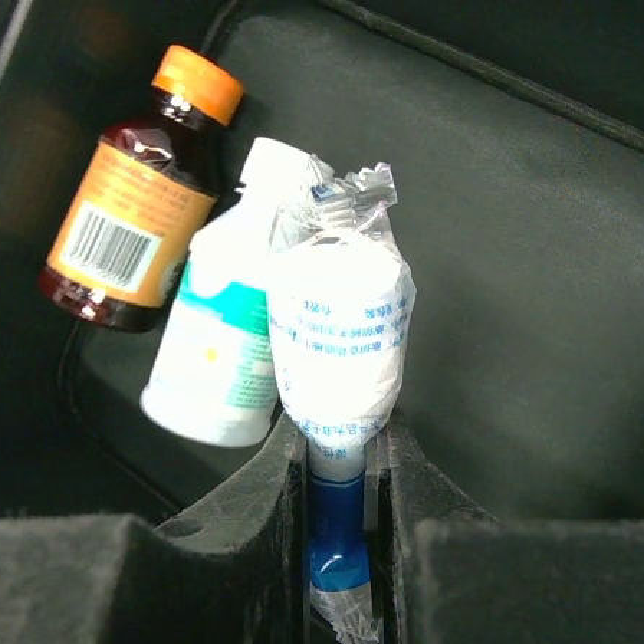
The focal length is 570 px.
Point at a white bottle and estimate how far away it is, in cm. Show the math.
Position in the image: (212, 388)
Endpoints: (196, 440), (291, 146)
Size in pixels = sqrt((291 - 196)**2 + (440 - 146)**2) = 309 px
Actual size ~ 10.1 cm
Depth = focal length * actual size / size in pixels = 570 * 10.1 / 309 = 18.6 cm
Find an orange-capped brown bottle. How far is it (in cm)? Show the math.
Position in the image: (144, 200)
Endpoints: (90, 320), (206, 60)
Size in pixels = sqrt((206 - 90)**2 + (320 - 60)**2) = 285 px
Actual size ~ 9.9 cm
Depth = focal length * actual size / size in pixels = 570 * 9.9 / 285 = 19.8 cm
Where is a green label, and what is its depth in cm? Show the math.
Position in the image: (240, 305)
Endpoints: (220, 318), (233, 282)
Size in pixels = sqrt((233 - 220)**2 + (318 - 282)**2) = 38 px
Actual size ~ 1.2 cm
Depth = focal length * actual size / size in pixels = 570 * 1.2 / 38 = 18.0 cm
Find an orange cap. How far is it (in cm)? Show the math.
Position in the image: (186, 75)
Endpoints: (189, 102), (211, 63)
Size in pixels = sqrt((211 - 189)**2 + (102 - 63)**2) = 45 px
Actual size ~ 1.5 cm
Depth = focal length * actual size / size in pixels = 570 * 1.5 / 45 = 19.0 cm
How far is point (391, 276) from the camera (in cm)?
10.5
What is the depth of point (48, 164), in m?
0.20
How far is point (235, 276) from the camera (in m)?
0.18
